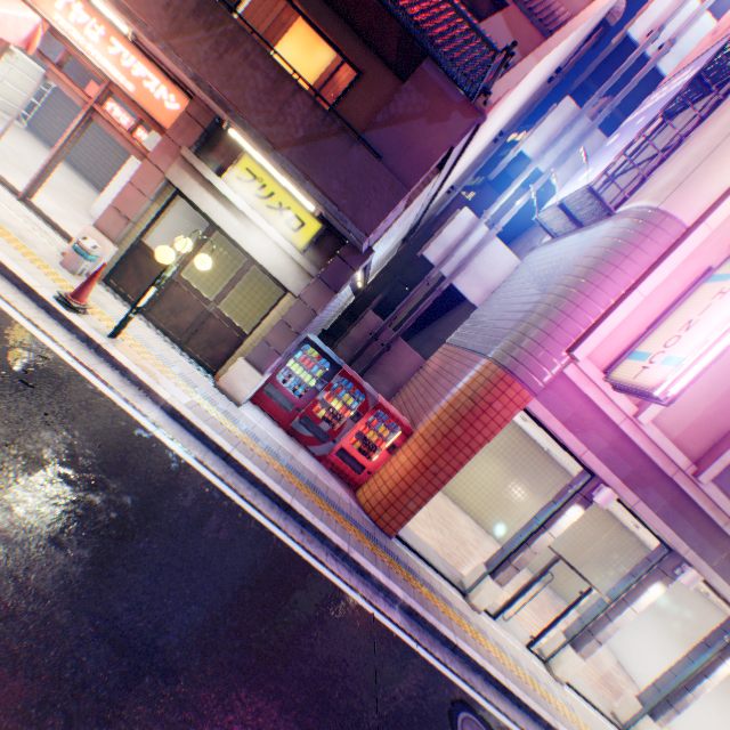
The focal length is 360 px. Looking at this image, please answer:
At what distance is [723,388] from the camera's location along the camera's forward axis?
311 inches

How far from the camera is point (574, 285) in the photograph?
790cm

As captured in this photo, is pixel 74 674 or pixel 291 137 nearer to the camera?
pixel 74 674

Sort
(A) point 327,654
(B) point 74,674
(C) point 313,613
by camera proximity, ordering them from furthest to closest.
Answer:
(C) point 313,613
(A) point 327,654
(B) point 74,674

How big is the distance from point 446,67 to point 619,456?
850 cm

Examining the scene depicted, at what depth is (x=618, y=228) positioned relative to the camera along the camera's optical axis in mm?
7934

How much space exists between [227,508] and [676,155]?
11614 mm

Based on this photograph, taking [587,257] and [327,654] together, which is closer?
[327,654]

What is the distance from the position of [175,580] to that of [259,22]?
10135mm

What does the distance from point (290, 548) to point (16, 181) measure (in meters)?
10.5

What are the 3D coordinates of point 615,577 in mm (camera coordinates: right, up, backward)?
(11511, -9780, -16781)

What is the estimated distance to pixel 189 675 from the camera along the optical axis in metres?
3.35

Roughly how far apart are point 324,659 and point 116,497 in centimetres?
323

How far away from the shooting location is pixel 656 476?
26.9 feet

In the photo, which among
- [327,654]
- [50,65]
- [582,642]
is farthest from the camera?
[582,642]

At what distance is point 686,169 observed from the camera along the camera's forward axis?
25.0ft

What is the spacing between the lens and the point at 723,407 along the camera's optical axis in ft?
26.2

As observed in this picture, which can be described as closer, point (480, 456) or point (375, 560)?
point (375, 560)

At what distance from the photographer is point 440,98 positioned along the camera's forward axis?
20.9 feet

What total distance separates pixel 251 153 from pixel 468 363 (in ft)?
21.5

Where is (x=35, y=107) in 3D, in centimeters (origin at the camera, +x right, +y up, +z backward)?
(-1160, 907, -1287)

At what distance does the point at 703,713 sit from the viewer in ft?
41.3

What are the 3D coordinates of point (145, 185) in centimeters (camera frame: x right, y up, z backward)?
(-439, 359, -729)
